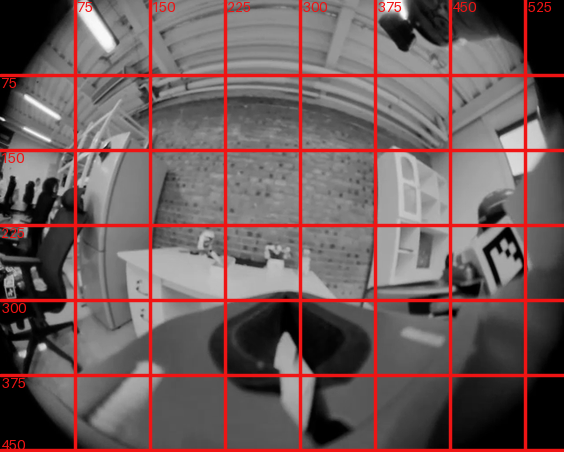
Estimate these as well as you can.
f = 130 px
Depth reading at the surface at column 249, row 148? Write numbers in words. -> One hundred ten centimetres
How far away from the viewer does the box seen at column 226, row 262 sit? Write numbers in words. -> Sixty-seven centimetres
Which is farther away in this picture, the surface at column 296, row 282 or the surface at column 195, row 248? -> The surface at column 195, row 248
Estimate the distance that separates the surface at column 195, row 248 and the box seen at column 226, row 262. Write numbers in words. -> Fifty-seven centimetres
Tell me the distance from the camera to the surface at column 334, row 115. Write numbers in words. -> One hundred nineteen centimetres
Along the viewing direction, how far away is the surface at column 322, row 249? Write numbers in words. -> One hundred eight centimetres
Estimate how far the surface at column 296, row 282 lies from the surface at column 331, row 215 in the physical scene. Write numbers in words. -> Sixty-six centimetres
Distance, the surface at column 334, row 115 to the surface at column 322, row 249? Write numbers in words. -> One hundred forty-eight centimetres
